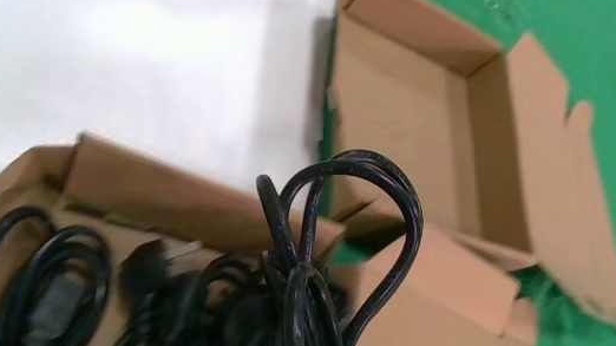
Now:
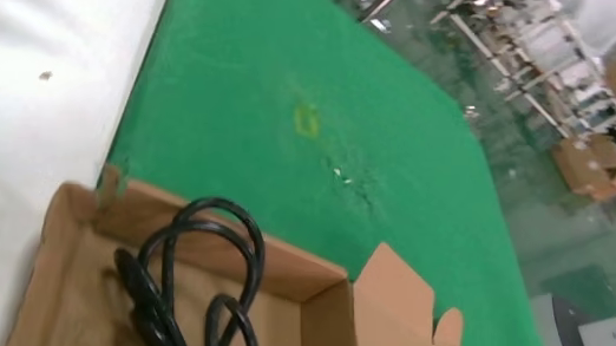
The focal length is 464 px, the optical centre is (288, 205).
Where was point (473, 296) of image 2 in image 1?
[604, 105]
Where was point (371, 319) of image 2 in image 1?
[520, 80]
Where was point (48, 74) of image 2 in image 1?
out of view
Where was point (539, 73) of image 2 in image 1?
out of view
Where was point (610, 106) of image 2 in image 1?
out of view
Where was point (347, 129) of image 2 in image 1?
out of view
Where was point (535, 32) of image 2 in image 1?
out of view
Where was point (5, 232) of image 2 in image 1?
[300, 13]
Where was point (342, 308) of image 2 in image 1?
[500, 70]
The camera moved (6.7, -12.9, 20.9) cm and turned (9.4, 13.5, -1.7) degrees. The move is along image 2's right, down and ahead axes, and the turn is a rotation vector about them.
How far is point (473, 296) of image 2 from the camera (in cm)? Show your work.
Same point in image 1: (604, 105)
Lens distortion: small
Corrected for the turn = (604, 105) rotated by (-9.4, -13.5, 1.7) degrees = (461, 196)
Disparity in y = 196 - 296 = -100 px
Pixels from centre = 196 - 205 = -9 px
Depth = (focal length * move down - pixels from centre * move ahead) / disparity = (464 * (-12.9) - (-9) * 20.9) / (-100) = (-5985.6 - (-188.1)) / (-100) = -5797.5 / (-100) = 58.0 cm
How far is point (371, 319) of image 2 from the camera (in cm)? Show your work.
Same point in image 1: (520, 80)
Lens distortion: small
Corrected for the turn = (520, 80) rotated by (-9.4, -13.5, 1.7) degrees = (393, 171)
Disparity in y = 171 - 319 = -148 px
Pixels from centre = 171 - 205 = -34 px
Depth = (focal length * move down - pixels from centre * move ahead) / disparity = (464 * (-12.9) - (-34) * 20.9) / (-148) = (-5985.6 - (-710.6)) / (-148) = -5275 / (-148) = 35.6 cm
